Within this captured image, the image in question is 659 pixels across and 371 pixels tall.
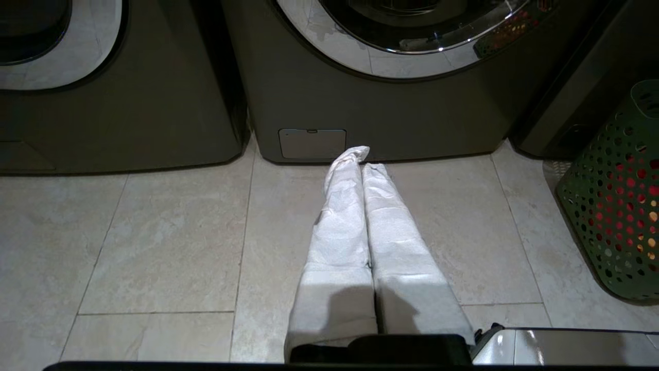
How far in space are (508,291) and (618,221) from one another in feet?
0.895

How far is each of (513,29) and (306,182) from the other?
0.601m

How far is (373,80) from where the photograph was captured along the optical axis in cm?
71.6

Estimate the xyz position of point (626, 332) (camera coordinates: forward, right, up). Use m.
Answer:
(0.486, 0.445, -0.219)

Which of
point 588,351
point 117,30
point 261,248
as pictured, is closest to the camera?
point 588,351

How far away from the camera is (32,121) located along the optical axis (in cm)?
76.5

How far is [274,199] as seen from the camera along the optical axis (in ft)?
3.032

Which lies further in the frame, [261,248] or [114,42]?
[261,248]

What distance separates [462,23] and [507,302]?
615mm

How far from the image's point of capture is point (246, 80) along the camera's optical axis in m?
0.733

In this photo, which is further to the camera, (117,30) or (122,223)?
(122,223)

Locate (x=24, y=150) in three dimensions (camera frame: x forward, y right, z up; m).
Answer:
(0.847, -0.769, 0.089)

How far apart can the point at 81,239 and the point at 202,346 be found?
0.442 meters

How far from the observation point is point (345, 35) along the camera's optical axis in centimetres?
62.0

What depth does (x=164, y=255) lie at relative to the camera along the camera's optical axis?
0.829 meters

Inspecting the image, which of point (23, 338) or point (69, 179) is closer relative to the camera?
point (23, 338)

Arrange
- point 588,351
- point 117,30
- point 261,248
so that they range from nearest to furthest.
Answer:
point 588,351 → point 117,30 → point 261,248

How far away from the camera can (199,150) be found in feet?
2.956

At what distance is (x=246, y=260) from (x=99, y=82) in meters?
0.501

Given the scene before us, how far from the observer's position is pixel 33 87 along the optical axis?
0.687 metres

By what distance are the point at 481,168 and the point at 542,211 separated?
197 millimetres

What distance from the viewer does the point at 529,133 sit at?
0.930 meters

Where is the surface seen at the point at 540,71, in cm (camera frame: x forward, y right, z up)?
(74.3, 48.0, 25.7)
